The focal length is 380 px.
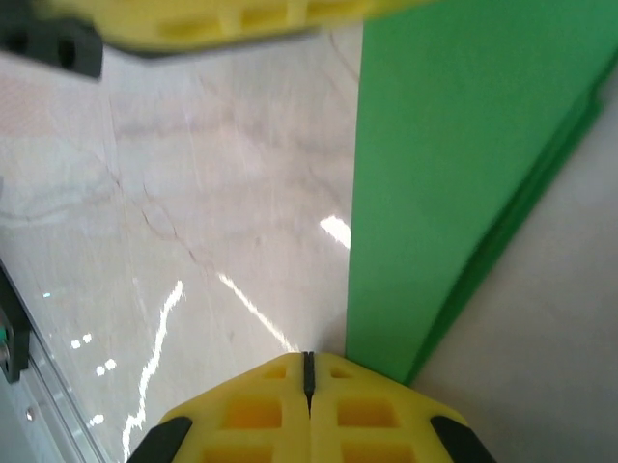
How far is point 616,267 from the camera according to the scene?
0.055 metres

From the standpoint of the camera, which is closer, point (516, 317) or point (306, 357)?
point (516, 317)

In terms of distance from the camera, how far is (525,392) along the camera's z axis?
66 mm

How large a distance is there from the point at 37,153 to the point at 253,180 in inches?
6.43

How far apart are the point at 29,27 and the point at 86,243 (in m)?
0.128

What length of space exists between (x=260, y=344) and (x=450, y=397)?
0.054 m

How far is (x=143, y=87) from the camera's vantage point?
125 millimetres

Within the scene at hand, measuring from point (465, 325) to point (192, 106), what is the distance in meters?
0.092

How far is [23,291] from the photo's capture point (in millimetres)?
257

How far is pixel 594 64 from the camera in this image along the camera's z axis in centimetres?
5.2

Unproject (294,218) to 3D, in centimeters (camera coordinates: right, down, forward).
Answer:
(-0.2, -0.4, 9.3)

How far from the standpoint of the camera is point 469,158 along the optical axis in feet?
0.208

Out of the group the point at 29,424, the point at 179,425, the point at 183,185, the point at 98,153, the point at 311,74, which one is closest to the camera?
the point at 179,425

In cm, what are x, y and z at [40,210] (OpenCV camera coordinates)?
(-14.7, -1.2, 20.9)

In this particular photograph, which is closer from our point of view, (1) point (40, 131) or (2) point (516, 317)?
(2) point (516, 317)

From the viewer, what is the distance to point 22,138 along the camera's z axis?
0.208 meters

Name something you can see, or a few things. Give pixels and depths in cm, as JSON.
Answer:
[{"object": "paper", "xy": [435, 174], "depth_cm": 6.8}]

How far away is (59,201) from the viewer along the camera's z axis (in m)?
0.188
